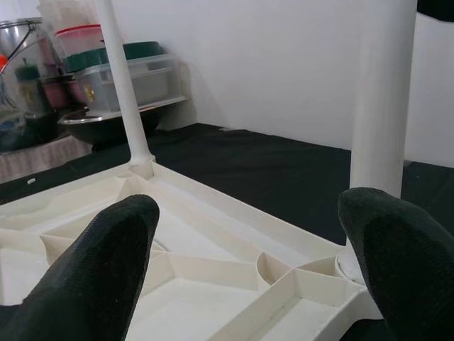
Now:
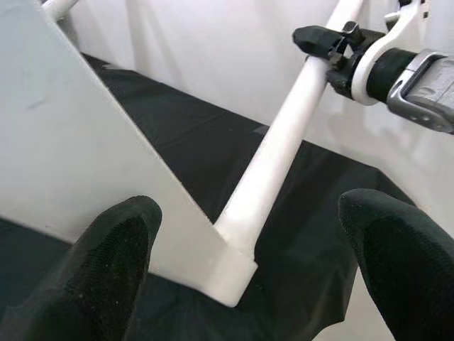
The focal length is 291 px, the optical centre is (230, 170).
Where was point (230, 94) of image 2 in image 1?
[343, 134]
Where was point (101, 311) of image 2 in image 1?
on the gripper
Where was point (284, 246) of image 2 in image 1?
hidden
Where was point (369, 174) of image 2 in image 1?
out of view
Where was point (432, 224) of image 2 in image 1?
on the gripper
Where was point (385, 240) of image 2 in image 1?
on the gripper
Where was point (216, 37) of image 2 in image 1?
[328, 88]
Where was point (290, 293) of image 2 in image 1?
out of view
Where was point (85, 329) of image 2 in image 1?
on the gripper
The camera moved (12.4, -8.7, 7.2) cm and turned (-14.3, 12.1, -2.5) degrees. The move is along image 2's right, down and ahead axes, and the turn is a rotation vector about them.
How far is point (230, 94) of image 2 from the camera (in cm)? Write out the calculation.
Match in image 1: (343, 134)
Lens distortion: small
With the camera's turn undone = (343, 134) rotated by (14.3, -12.1, 2.5) degrees = (284, 64)
Disparity in x = 284 - 230 = 54 px
Pixels from centre = 284 - 230 = 54 px
Depth = (focal length × move right - pixels from centre × move ahead) / disparity = (291 × 12.4 - 54 × 7.2) / 54 = (3608.4 - 388.8) / 54 = 3219.6 / 54 = 59.6 cm
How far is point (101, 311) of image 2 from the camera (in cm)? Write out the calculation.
Match in image 1: it moves with the camera, so can't triangulate
Estimated depth ≈ 6.2 cm
